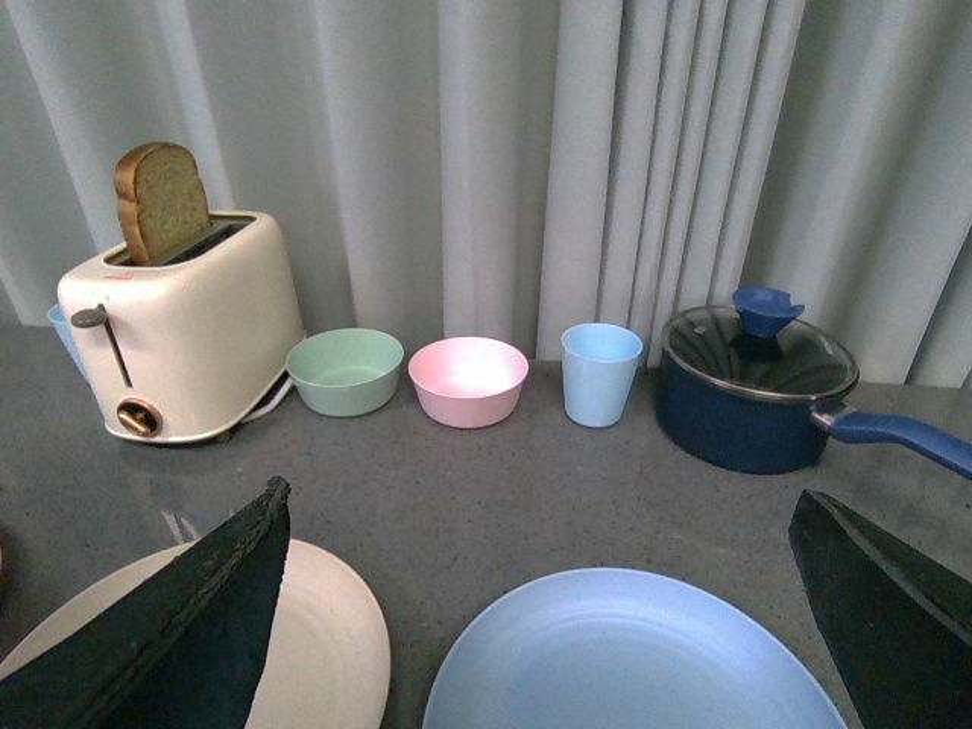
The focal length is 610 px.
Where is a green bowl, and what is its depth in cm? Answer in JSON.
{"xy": [342, 371], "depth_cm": 64.9}
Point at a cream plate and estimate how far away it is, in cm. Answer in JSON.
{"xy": [328, 656], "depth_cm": 35.9}
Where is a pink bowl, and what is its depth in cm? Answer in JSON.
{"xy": [467, 378], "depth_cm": 63.3}
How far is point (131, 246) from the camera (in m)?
0.519
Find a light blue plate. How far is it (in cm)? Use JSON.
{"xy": [605, 649], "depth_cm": 37.3}
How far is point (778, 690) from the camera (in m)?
0.343
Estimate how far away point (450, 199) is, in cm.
60.5
